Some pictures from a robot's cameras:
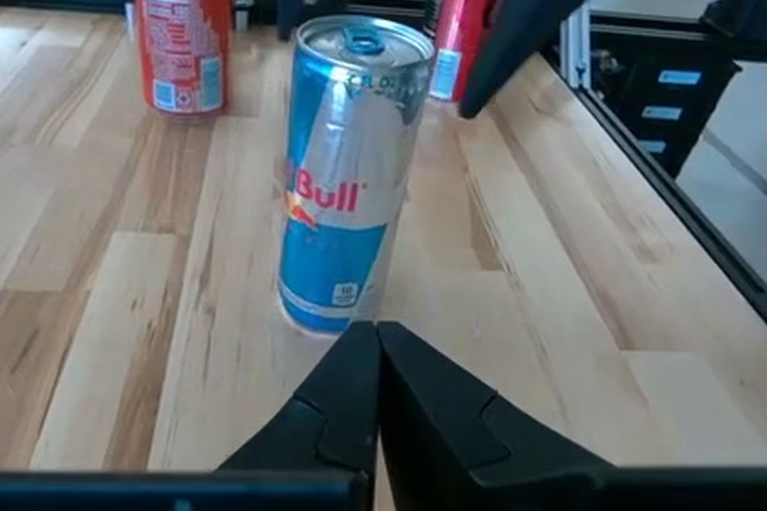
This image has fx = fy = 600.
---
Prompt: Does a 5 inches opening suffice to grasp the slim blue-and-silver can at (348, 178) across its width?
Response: yes

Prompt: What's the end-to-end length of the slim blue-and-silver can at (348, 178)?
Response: 5.7 inches

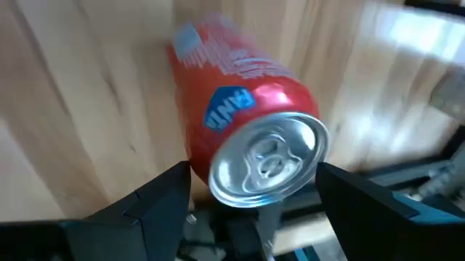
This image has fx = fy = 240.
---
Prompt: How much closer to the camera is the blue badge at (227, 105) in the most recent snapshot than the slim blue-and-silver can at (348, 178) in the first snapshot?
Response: 5.9 inches

